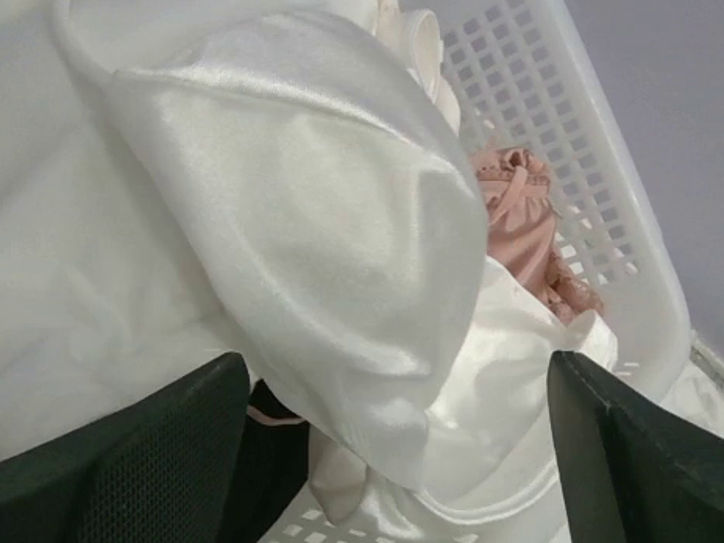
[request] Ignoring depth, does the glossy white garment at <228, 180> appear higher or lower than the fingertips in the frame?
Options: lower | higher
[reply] higher
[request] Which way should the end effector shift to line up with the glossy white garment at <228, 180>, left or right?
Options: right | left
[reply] left
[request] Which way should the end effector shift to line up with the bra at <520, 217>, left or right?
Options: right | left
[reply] right
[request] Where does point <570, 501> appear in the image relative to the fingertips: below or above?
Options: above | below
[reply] below
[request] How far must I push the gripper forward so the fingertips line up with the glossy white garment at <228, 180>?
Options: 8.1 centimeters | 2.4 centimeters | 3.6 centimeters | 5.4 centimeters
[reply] 3.6 centimeters
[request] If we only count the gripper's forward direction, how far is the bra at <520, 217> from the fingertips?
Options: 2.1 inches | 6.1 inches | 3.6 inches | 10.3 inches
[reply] 6.1 inches
